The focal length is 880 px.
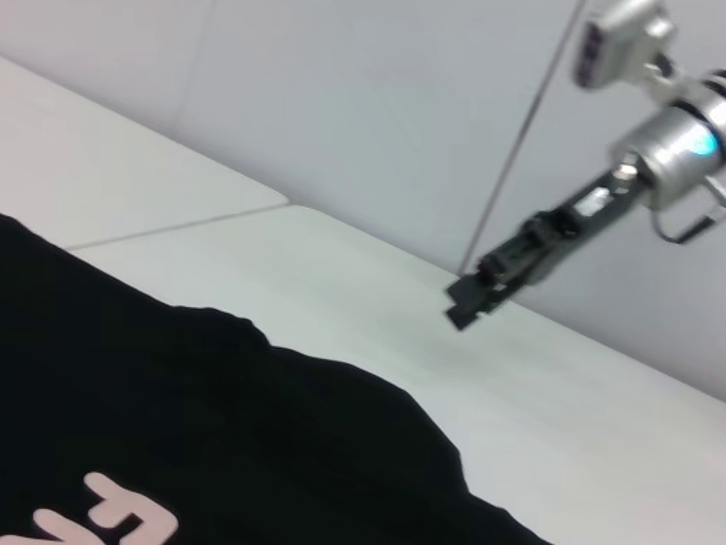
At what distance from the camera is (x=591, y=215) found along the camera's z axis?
21.98 inches

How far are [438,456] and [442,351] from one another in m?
0.202

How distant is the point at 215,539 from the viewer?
1.223ft

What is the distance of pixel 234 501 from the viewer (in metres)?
0.401

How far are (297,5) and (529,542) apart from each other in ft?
2.096

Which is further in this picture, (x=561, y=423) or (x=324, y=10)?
(x=324, y=10)

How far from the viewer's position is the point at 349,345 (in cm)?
63.0

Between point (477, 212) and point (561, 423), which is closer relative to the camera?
point (561, 423)

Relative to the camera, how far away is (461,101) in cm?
87.5

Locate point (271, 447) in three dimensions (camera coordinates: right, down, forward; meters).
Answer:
(-0.047, 0.090, 0.450)

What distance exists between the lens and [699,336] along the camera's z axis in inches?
33.39

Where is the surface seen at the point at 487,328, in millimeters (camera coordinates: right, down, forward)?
(110, 49, 784)

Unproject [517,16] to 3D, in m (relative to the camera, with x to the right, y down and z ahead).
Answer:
(0.146, -0.242, 0.841)

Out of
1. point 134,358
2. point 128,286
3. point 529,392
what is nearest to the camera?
point 134,358

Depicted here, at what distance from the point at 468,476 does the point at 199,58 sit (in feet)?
2.028

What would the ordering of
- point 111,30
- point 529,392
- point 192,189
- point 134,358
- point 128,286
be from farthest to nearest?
1. point 111,30
2. point 192,189
3. point 529,392
4. point 128,286
5. point 134,358

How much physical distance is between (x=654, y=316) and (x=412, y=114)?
1.005 ft

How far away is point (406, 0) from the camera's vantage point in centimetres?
87.2

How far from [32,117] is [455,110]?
0.419 m

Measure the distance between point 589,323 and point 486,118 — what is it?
0.225m

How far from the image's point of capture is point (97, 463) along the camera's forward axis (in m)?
0.389

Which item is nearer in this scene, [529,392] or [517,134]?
[529,392]

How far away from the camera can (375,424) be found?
0.503 meters
